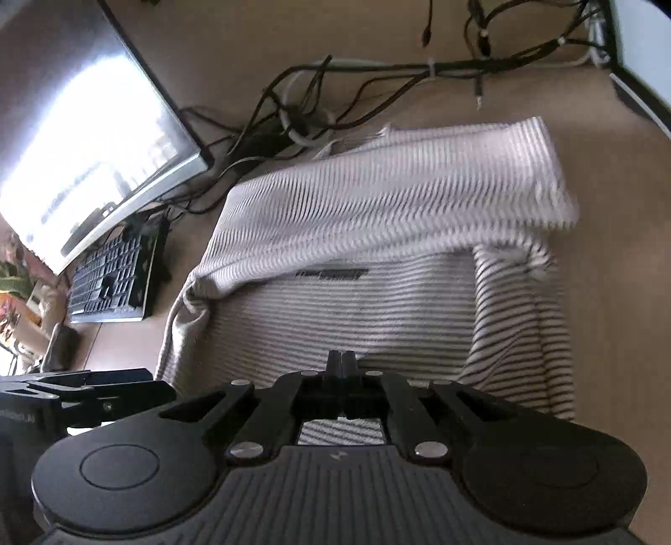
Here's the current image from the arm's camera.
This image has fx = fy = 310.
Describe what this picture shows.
A folded striped garment lies on a brownish surface near a black gripper, with a monitor, a keyboard and tangled cables around it.
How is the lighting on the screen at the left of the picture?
A bright glare reflects off the screen, washing out part of it.
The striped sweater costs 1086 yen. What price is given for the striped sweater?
1086 yen
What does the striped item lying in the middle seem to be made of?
It seems to be made of a soft knitted or ribbed fabric.
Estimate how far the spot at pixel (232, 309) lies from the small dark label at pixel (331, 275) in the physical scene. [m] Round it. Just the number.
0.09
